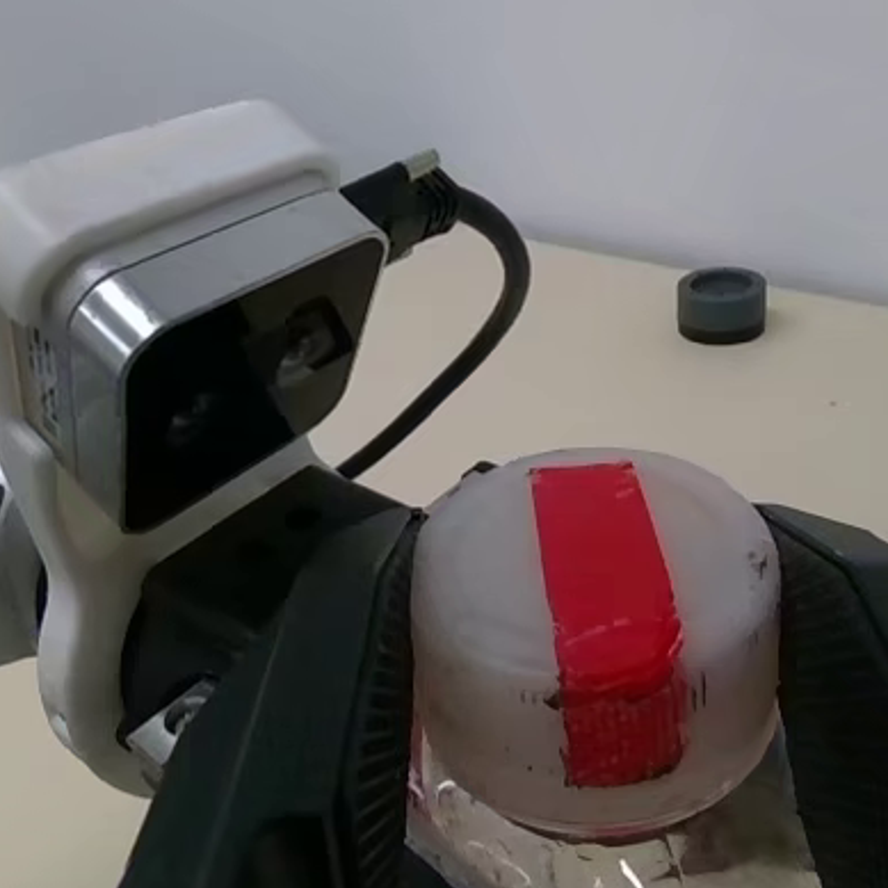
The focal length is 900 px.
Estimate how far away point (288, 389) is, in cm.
12.9
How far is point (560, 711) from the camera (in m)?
0.08
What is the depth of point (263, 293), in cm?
10.8
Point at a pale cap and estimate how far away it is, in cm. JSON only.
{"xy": [596, 587], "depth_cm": 8.5}
